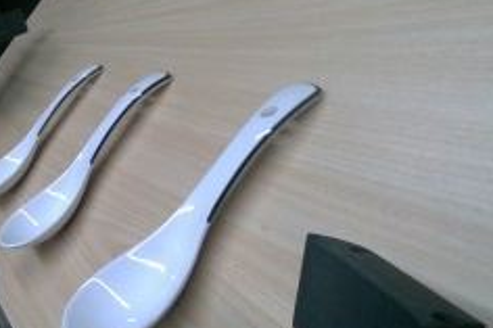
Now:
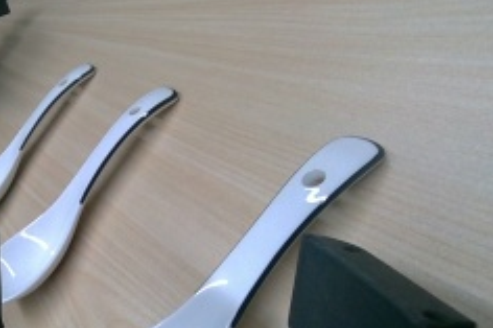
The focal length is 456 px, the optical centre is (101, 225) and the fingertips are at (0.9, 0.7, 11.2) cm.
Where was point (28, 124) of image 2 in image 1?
[44, 115]
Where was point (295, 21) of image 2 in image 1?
[262, 12]
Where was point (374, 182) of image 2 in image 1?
[314, 113]
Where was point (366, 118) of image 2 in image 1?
[311, 71]
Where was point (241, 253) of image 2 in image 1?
[211, 176]
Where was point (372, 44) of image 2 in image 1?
[317, 20]
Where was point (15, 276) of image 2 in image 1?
[38, 226]
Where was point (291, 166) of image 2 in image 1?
[255, 112]
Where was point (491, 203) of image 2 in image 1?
[411, 115]
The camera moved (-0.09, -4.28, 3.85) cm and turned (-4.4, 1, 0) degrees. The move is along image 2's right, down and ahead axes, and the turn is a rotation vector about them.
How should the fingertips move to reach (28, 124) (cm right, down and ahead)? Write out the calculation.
Match in image 1: (44, 115)
Lens distortion: small
With the camera's turn undone = (44, 115) rotated by (4.4, -1, 0) degrees = (35, 77)
Parallax in y = 77 - 124 = -47 px
Pixels from centre = 77 - 225 = -148 px
Depth = (focal length · move down - pixels from centre · move ahead) / parallax = (456 · (-4.28) - (-148) · 3.85) / (-47) = (-1951.68 - (-569.8)) / (-47) = -1381.88 / (-47) = 29.4 cm
Right of the camera = (x - centre x) · depth / focal length = (28 - 101) · 29.4 / 456 = -4.7 cm
Down from the camera = (y - centre y) · depth / focal length = (124 - 225) · 29.4 / 456 = -6.5 cm
Offset = (right, down, depth) - fingertips = (-4.7, -6.5, 29.4) - (0.9, 0.7, 11.2) = (-5.6, -7.2, 18.2) cm
Between the fingers? no
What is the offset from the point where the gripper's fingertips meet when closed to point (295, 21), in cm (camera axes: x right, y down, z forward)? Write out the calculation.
Match in image 1: (262, 12)
Lens distortion: small
With the camera's turn undone = (262, 12) rotated by (4.4, -1, 0) degrees = (259, -31)
Parallax in y = -31 - 21 = -52 px
Pixels from centre = -31 - 225 = -256 px
Depth = (focal length · move down - pixels from centre · move ahead) / parallax = (456 · (-4.28) - (-256) · 3.85) / (-52) = (-1951.68 - (-985.6)) / (-52) = -966.08 / (-52) = 18.6 cm
Right of the camera = (x - centre x) · depth / focal length = (295 - 101) · 18.6 / 456 = 7.9 cm
Down from the camera = (y - centre y) · depth / focal length = (21 - 225) · 18.6 / 456 = -8.3 cm
Offset = (right, down, depth) - fingertips = (7.9, -8.3, 18.6) - (0.9, 0.7, 11.2) = (7.0, -9.0, 7.4) cm
Between the fingers? no
